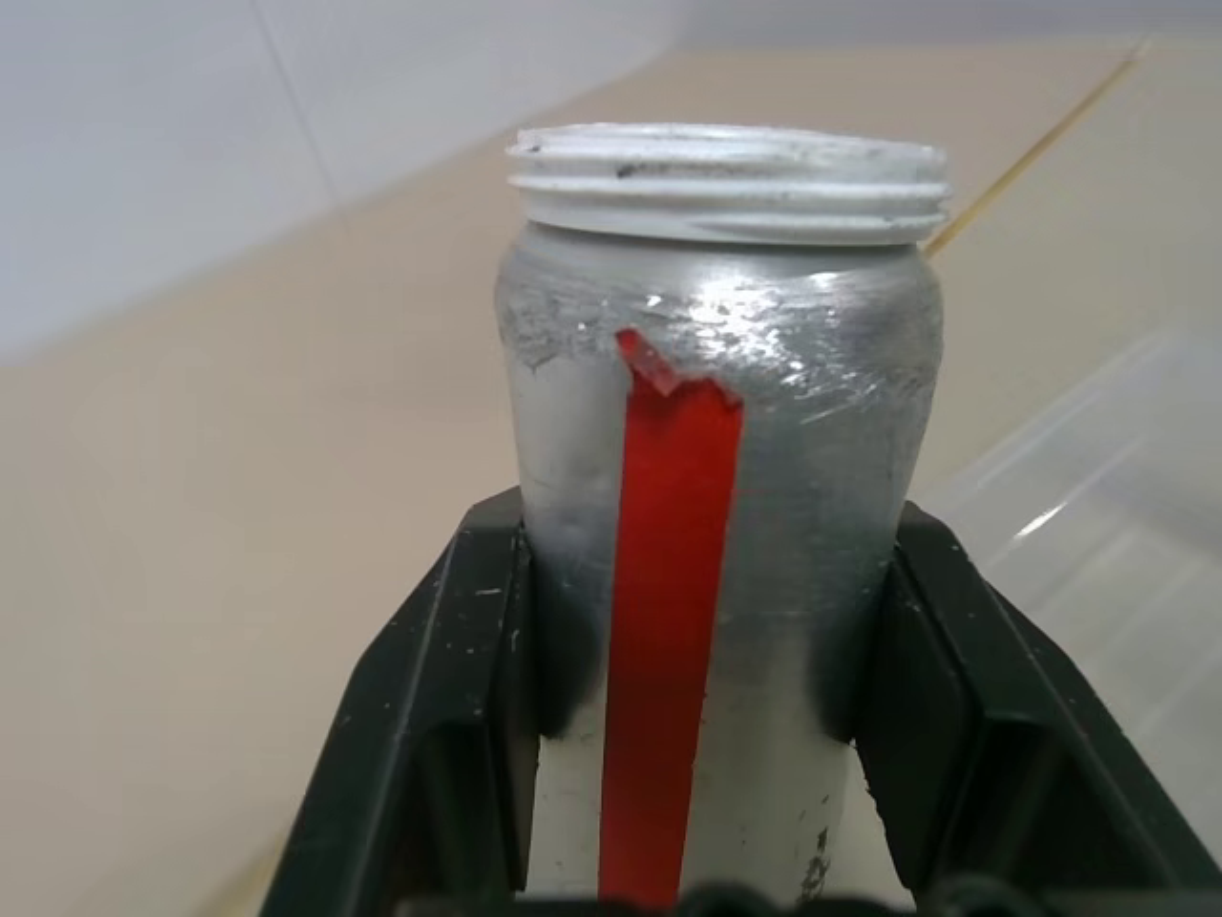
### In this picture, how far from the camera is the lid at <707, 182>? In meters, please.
Depth: 0.059 m.

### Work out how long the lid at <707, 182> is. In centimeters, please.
I'd guess 3.8 cm.

